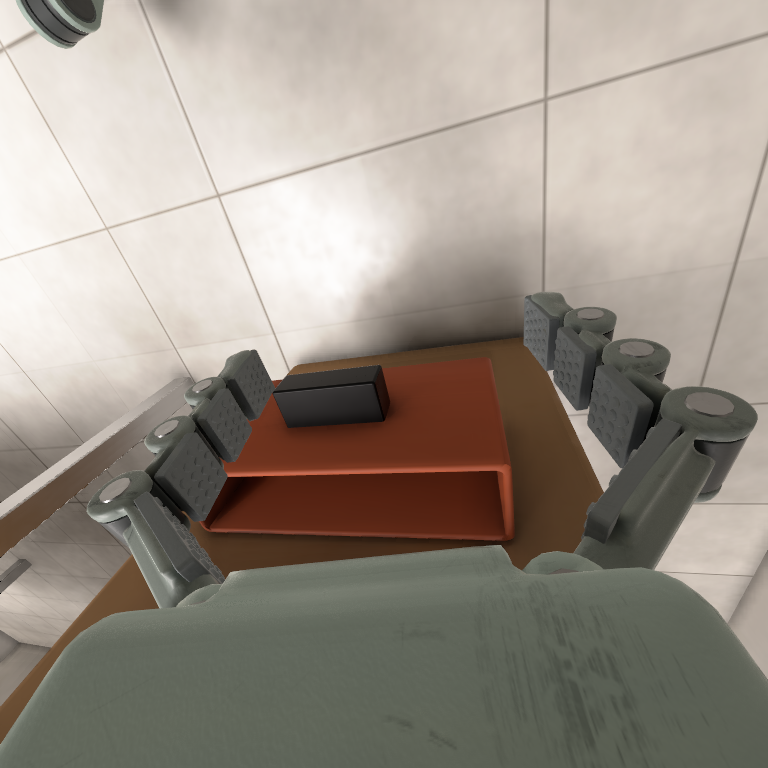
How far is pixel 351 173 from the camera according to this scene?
1.977 ft

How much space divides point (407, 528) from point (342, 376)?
0.569 ft

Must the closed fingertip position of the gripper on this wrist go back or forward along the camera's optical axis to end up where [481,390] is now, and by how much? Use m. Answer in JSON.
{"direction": "forward", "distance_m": 0.222}

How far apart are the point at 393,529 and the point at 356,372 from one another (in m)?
0.170

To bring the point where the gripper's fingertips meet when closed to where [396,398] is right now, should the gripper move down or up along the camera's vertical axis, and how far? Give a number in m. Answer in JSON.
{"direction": "down", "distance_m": 0.034}

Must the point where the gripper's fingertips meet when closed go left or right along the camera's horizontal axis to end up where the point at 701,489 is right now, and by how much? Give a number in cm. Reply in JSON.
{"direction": "right", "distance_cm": 6.5}

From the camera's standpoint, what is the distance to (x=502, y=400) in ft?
1.685

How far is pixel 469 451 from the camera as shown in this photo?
29.3cm

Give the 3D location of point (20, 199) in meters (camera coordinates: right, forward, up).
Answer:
(-0.813, 0.746, 0.413)

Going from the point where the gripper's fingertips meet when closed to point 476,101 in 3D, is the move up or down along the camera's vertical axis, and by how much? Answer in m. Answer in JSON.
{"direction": "up", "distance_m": 0.424}

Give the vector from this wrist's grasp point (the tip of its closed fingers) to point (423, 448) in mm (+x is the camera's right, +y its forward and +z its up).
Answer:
(35, 160, -77)

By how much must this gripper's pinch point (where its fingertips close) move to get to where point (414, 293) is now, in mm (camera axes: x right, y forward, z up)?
(62, 546, 171)

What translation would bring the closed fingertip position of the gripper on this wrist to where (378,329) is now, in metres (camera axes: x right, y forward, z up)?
(-0.014, 0.603, 0.106)

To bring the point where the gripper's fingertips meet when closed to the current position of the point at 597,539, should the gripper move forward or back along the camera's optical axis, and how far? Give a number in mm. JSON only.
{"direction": "back", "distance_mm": 89}

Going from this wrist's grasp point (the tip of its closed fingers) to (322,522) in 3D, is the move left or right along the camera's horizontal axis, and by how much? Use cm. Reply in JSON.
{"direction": "left", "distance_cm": 7.1}

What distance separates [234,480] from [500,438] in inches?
14.07

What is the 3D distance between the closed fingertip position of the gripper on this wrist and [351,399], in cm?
20.9

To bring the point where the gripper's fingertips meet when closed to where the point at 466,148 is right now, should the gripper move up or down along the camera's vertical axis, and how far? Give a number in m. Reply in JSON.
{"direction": "up", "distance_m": 0.374}

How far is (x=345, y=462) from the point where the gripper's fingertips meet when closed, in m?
0.195

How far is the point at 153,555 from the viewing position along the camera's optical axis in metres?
0.071
